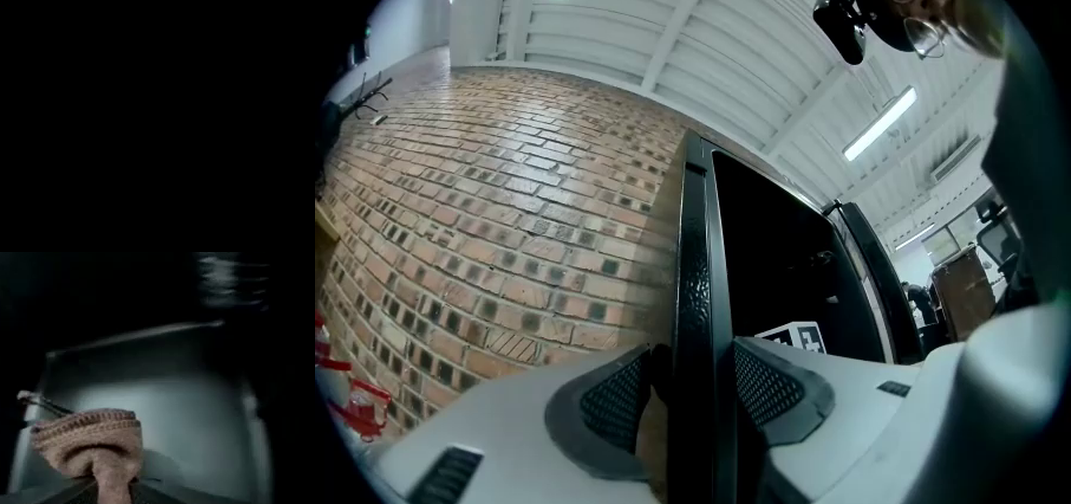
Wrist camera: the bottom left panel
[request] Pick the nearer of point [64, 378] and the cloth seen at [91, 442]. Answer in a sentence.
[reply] The closer one is the cloth seen at [91, 442].
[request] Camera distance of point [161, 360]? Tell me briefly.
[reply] Depth: 20.0 cm.
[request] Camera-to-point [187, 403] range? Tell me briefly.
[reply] 17.1 cm or so.
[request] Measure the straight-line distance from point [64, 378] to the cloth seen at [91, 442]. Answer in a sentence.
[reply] It's about 15.2 cm.
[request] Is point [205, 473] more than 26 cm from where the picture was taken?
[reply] No
